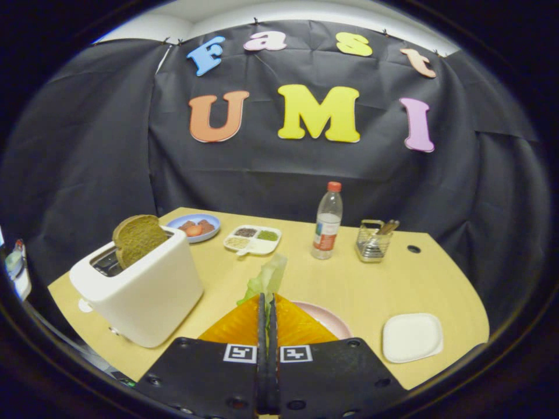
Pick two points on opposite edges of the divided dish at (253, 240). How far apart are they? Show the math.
Real size ~ 17.3 cm
Edge pixels: (224, 240), (280, 240)
Apparent size = 280 - 224 = 56 px
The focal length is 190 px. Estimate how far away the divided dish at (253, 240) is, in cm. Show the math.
Depth = focal length * real size / apparent size = 190 * 17.3 / 56 = 58.7 cm
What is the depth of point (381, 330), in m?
0.238
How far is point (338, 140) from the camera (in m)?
0.722
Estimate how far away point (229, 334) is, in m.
0.079
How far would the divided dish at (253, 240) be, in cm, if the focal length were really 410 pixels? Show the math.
Depth = focal length * real size / apparent size = 410 * 17.3 / 56 = 126.7 cm
